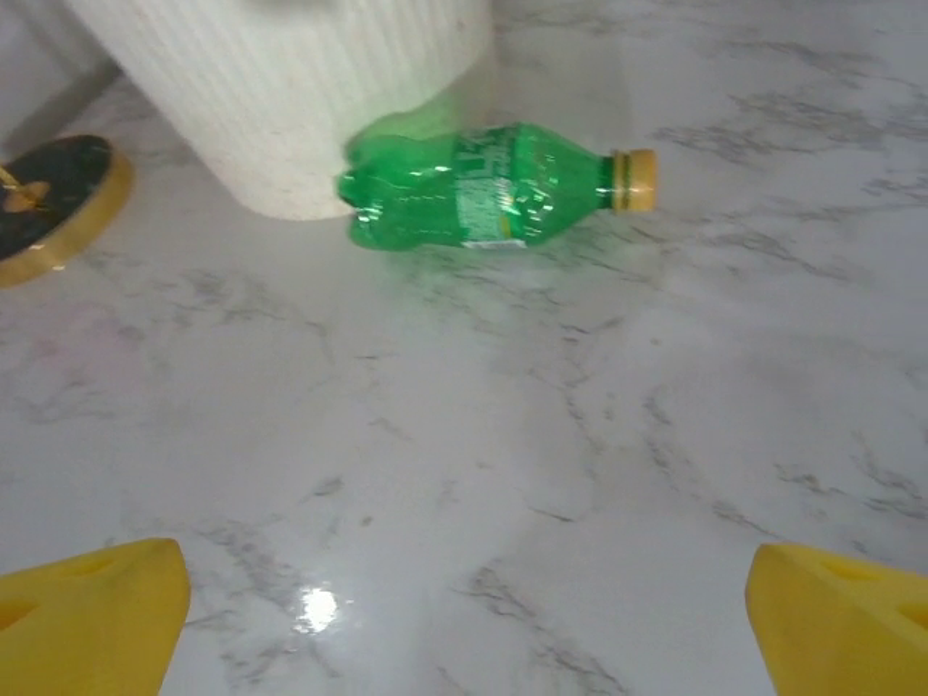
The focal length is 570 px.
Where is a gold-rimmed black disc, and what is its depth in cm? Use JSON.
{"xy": [73, 187], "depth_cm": 43.7}
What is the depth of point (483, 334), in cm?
29.1
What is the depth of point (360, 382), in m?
0.293
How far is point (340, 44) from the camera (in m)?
0.278
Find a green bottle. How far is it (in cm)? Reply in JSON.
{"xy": [503, 187], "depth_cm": 27.1}
